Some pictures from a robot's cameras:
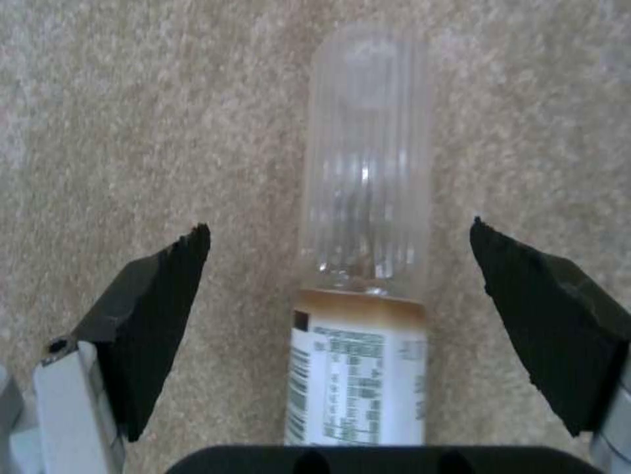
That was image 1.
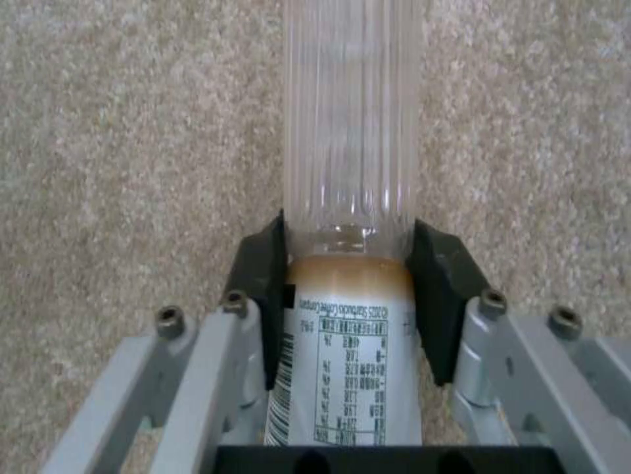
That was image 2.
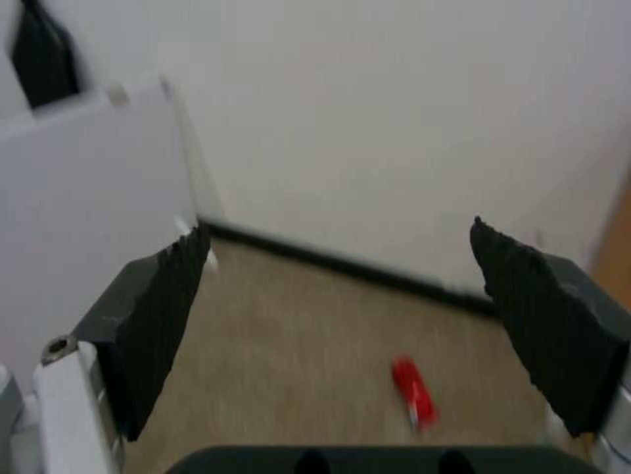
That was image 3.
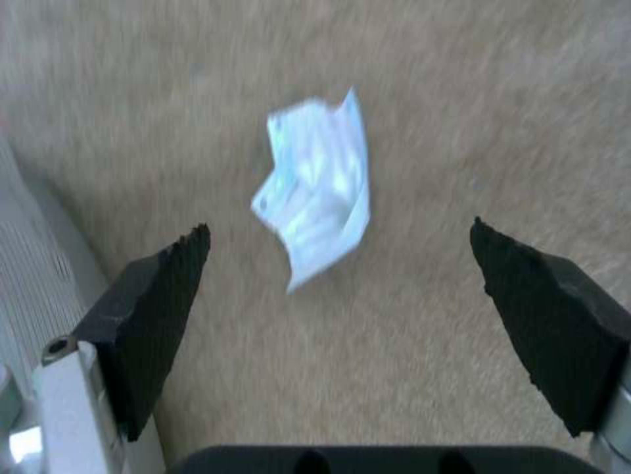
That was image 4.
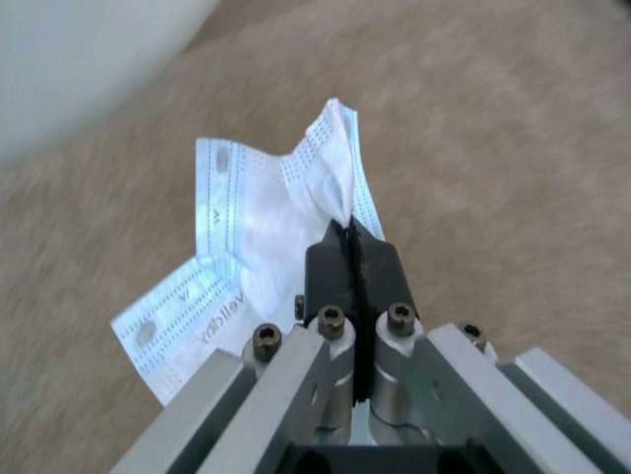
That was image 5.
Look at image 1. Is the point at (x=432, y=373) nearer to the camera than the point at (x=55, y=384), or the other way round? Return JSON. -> {"answer": "point at (x=55, y=384)"}
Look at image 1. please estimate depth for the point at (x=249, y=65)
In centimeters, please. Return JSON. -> {"answer_cm": 18.4}
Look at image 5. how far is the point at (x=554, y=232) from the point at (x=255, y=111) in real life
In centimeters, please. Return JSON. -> {"answer_cm": 39.8}
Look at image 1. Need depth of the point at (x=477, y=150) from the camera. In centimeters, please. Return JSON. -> {"answer_cm": 16.0}
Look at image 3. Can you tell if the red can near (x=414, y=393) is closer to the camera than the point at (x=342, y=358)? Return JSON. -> {"answer": true}
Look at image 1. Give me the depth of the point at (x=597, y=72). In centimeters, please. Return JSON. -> {"answer_cm": 15.7}
